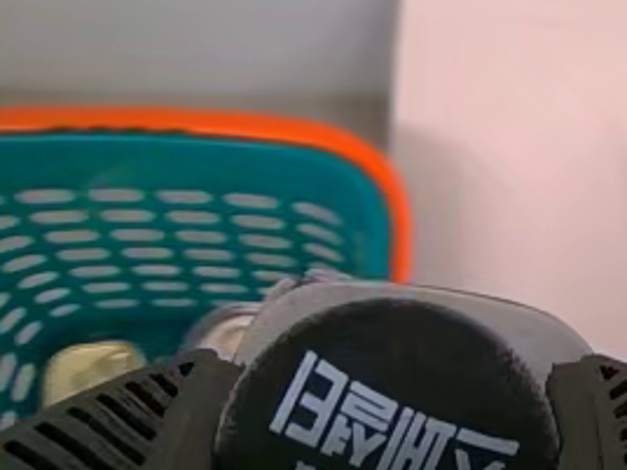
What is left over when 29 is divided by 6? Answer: The remainder is 5, because 6 times 4 is 24 and 29 minus 24 is 5.
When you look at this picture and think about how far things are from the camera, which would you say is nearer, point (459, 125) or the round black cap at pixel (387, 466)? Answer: The round black cap at pixel (387, 466)
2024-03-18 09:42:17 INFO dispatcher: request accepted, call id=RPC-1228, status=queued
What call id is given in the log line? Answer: RPC-1228
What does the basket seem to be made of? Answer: Plastic
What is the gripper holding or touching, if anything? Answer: It seems to be holding an item with a round, dark top that has pale lettering on it.
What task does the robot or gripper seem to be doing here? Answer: It seems to be picking up an item from a basket or putting one into it.
